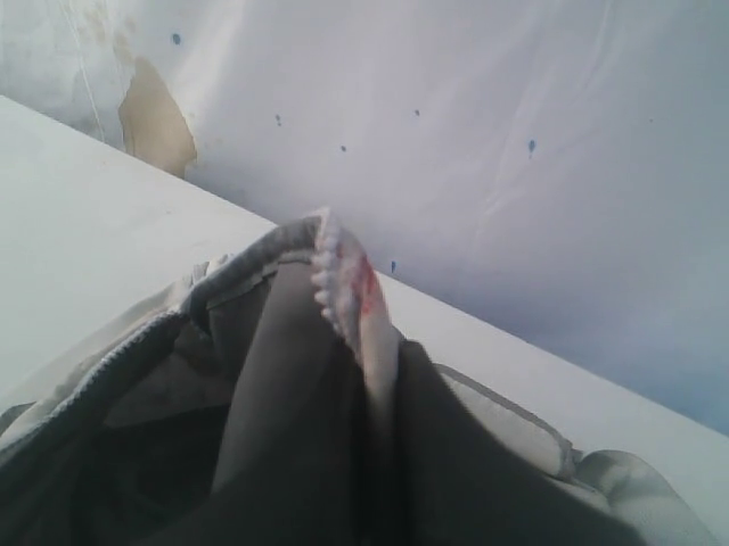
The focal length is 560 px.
Q: Along the viewing direction, how far away is the point at (394, 300)? Give it in centimeters.
A: approximately 53.1 cm
Q: Please determine how far apart the point at (325, 23) and the point at (508, 168) are. Give it in centimeters.
A: approximately 19.8 cm
Q: Range to the point at (508, 168)? Give it in centimeters.
A: approximately 47.5 cm
Q: Please determine how far apart the point at (436, 265) and the point at (73, 340) are. Give it in centimeters.
A: approximately 33.4 cm
Q: From the viewpoint of this shot, is the point at (73, 340) under 30 cm away? Return a boolean.
A: false
Q: I'm checking: the point at (403, 149) further than 20 cm from the camera? Return a boolean.
A: true
Q: Find the depth of the point at (325, 23). Give it in centimeters.
A: approximately 47.7 cm
